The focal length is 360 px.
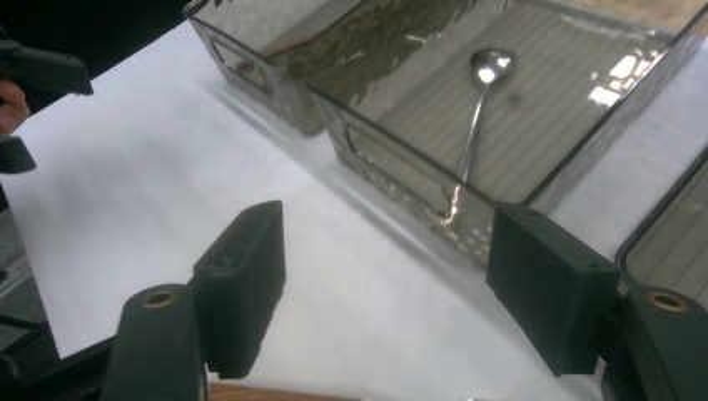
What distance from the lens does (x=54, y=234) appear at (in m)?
0.31

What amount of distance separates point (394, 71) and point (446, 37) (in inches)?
2.31

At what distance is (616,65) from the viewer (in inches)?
11.06

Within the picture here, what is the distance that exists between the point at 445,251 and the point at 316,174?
0.12 meters

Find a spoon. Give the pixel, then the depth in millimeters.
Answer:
(478, 107), 288 millimeters

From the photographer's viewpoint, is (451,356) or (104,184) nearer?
(451,356)

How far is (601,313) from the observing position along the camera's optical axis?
6.7 centimetres

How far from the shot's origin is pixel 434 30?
12.26 inches

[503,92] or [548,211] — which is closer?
[548,211]

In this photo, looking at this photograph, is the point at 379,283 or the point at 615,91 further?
the point at 615,91

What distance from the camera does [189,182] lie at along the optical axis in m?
0.31

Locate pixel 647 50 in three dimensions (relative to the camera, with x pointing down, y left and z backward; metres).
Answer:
(-0.117, -0.230, -0.282)

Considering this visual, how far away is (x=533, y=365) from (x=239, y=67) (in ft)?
1.02

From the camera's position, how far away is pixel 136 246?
0.941 feet

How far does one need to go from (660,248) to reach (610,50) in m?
0.17

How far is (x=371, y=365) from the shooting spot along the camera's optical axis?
206 mm

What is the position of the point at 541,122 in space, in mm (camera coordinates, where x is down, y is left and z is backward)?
(-58, -140, -268)

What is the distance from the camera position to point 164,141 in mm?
349
